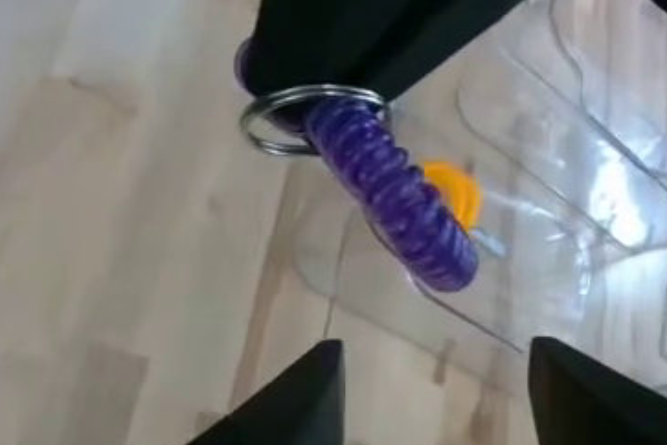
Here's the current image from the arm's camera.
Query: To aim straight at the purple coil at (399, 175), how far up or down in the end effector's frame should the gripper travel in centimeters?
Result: Up: 4 cm.
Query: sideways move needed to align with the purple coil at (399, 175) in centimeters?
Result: Left: 1 cm.
